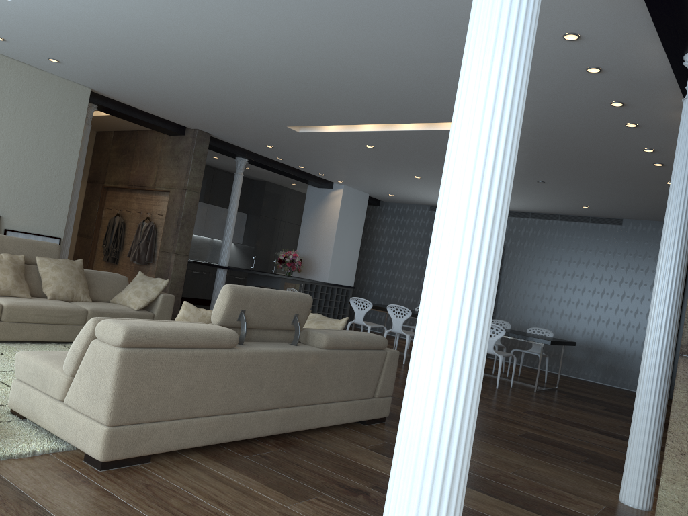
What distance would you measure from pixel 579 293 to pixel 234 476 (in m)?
9.42

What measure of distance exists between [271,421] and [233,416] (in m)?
0.33

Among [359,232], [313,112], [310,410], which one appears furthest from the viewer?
[359,232]

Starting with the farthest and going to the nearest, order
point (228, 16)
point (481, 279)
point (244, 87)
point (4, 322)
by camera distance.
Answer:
point (244, 87) → point (4, 322) → point (228, 16) → point (481, 279)

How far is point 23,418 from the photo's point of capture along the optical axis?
332cm

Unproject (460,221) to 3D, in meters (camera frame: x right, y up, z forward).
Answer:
(0.27, 0.08, 1.37)

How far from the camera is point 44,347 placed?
5.42m

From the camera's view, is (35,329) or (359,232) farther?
(359,232)

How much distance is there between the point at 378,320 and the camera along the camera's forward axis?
1361cm

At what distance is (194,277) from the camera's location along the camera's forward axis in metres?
12.4

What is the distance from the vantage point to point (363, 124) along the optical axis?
7345 millimetres

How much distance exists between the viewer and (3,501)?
2.35 m

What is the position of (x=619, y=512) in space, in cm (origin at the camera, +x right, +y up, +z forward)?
(164, -151, 354)

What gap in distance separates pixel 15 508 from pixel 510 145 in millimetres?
2273

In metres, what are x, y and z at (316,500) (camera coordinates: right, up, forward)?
(-0.13, -1.19, 2.92)

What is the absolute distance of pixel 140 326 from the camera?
2.93m

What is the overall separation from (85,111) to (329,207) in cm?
568

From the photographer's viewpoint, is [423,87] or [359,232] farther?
[359,232]

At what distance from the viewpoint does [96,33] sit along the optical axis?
18.7 feet

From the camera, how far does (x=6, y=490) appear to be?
2.46 m

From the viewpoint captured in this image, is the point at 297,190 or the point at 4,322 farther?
the point at 297,190

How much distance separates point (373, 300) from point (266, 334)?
988 cm

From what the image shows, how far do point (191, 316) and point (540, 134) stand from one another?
14.9ft
